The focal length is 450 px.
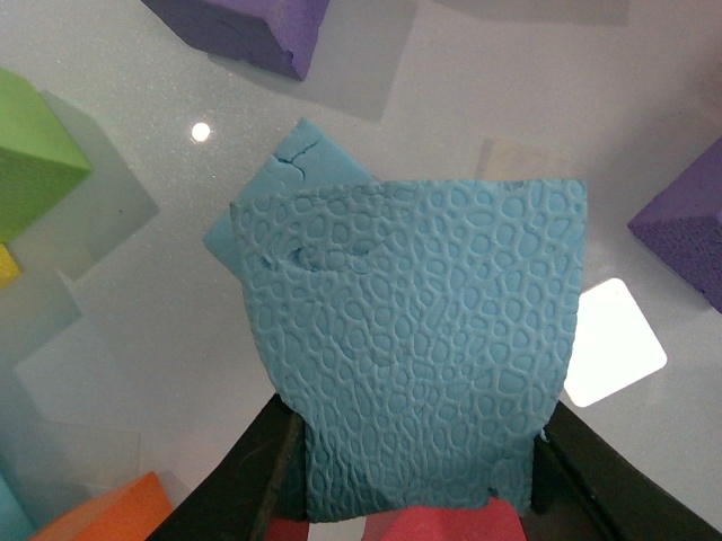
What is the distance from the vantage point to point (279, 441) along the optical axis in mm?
71

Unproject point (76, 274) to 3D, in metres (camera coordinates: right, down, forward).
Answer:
(-0.146, -0.001, 0.230)

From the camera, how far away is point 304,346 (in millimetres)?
77

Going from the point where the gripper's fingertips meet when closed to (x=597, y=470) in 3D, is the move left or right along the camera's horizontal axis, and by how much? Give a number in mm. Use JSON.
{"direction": "right", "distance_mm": 26}

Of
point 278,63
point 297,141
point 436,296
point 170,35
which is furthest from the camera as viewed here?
point 170,35

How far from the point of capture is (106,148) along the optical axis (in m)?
0.23

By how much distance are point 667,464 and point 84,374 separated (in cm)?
28.1

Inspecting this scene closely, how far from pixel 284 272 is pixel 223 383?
16.4cm

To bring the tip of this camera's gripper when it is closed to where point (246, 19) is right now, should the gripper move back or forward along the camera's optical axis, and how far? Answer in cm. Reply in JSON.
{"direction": "forward", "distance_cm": 5.3}

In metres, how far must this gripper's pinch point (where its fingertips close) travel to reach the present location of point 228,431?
0.15

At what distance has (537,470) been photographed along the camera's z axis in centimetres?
7.5

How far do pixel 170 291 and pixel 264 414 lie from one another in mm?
167

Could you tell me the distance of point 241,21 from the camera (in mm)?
159

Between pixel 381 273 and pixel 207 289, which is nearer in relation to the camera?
pixel 381 273

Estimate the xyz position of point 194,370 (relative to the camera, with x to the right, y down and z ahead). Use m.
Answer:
(-0.082, 0.046, 0.223)

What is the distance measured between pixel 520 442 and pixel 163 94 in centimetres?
22.5

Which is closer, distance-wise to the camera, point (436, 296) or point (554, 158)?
point (436, 296)

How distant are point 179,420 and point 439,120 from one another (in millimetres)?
192

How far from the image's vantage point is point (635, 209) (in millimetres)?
196

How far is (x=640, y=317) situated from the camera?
0.643 feet

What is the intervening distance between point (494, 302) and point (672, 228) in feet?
0.41

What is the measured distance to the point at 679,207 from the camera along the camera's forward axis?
15.9 cm

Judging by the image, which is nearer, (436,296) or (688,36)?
(436,296)

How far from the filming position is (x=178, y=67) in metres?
0.22

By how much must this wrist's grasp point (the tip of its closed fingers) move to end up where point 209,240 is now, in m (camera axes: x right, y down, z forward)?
(-0.061, -0.034, 0.053)

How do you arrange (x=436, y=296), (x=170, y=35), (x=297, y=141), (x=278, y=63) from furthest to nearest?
(x=170, y=35), (x=278, y=63), (x=297, y=141), (x=436, y=296)

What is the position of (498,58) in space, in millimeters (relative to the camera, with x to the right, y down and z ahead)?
(62, -99, 202)
